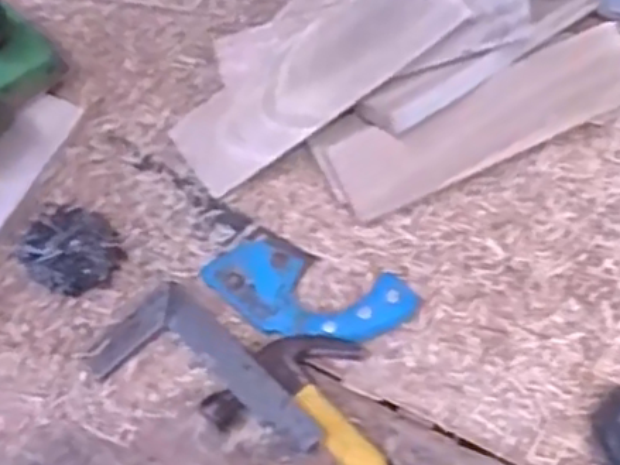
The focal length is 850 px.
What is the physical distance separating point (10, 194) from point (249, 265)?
218 millimetres

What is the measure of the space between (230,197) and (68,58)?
0.21 metres

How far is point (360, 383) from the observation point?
713 mm

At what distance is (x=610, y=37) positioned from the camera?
29.61 inches

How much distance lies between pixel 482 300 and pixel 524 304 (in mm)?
37

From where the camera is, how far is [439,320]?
29.12 inches

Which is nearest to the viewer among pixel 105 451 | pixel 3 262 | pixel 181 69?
pixel 105 451

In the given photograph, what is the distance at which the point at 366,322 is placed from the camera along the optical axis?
0.71 metres

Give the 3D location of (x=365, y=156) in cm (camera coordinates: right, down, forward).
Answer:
(4.9, -6.7, 75.1)

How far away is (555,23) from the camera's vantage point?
0.77 meters

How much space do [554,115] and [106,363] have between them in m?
0.44

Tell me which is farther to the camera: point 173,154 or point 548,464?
point 173,154

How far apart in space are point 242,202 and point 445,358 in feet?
0.74

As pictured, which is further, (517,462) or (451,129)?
(451,129)

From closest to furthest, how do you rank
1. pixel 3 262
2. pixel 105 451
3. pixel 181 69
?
pixel 105 451 < pixel 3 262 < pixel 181 69

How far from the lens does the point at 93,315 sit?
0.72 m

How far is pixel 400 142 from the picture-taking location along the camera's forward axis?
29.71 inches

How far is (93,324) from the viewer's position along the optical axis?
71.6 centimetres

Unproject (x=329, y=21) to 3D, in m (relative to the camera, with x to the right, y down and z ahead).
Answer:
(0.017, -0.179, 0.736)

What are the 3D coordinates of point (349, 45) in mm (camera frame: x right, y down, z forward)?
(34, -158, 730)

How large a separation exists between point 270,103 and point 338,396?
0.25 m

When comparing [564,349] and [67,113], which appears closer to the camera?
[564,349]

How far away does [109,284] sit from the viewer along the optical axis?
0.73 meters
